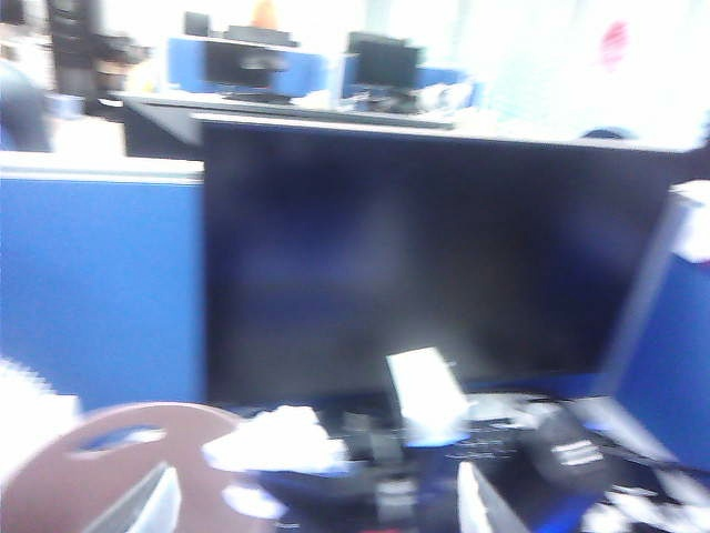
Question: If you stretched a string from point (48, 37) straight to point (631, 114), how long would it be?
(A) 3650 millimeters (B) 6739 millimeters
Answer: A

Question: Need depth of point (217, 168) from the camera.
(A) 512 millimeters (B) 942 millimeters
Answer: A

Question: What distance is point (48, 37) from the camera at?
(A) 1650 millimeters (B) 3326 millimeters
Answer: B

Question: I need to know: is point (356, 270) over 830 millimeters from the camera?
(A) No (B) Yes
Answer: A

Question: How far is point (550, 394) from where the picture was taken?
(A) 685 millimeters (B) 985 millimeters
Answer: B

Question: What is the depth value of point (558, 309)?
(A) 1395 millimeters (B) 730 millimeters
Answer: B

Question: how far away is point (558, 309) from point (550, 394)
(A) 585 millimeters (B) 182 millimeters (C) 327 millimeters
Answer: C

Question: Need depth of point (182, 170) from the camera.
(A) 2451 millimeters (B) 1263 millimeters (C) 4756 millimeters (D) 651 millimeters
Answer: D

